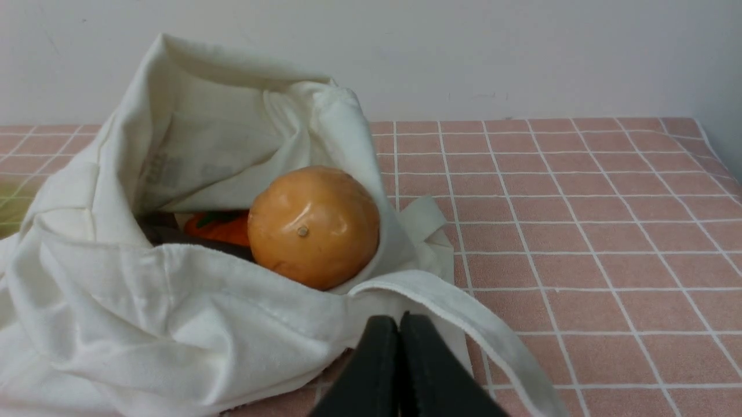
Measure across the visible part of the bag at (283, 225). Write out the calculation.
Actual size ≈ 17.6 cm
Edge pixels: (283, 62), (283, 392)
Apparent size = 392 - 62 = 330 px
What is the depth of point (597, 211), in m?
0.45
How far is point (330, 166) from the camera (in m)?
0.30
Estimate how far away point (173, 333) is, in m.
0.22
